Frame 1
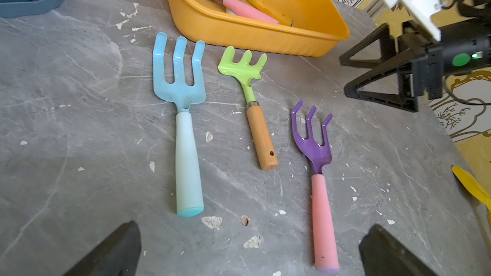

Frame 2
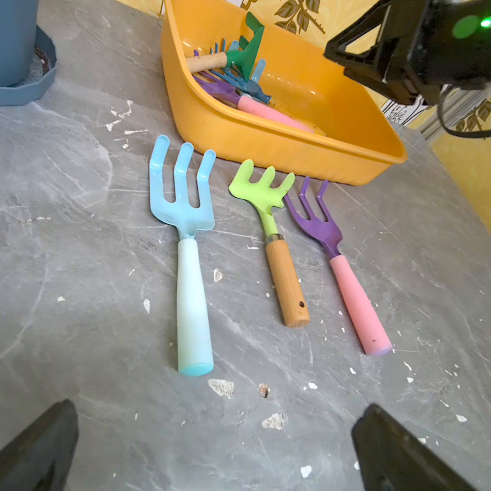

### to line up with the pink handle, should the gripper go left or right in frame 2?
right

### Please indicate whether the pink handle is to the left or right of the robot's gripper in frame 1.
right

